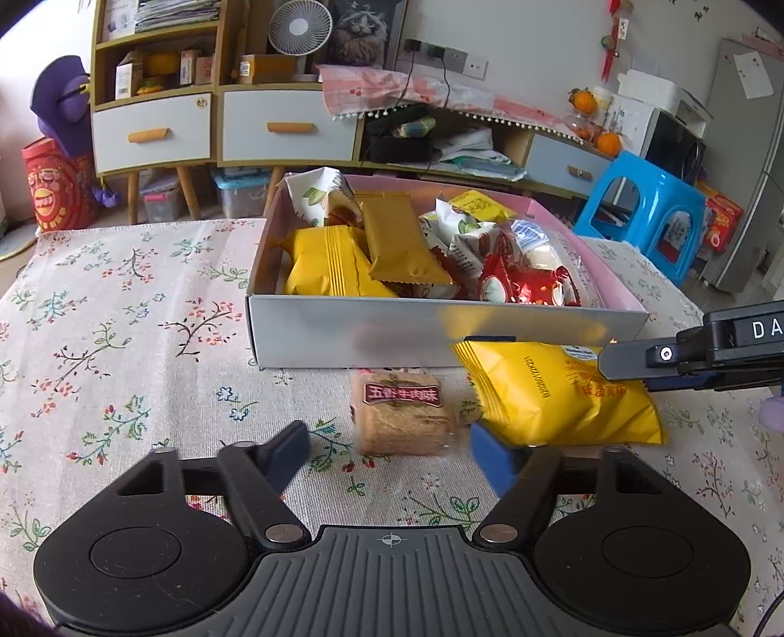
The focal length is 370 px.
The brown biscuit packet measures 4 centimetres across.
The floral tablecloth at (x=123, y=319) and the brown biscuit packet at (x=403, y=419) are 19 centimetres apart.
Comparing the snack box and the brown biscuit packet, the more distant object is the snack box.
By my estimate, the floral tablecloth is 19 centimetres from the camera.
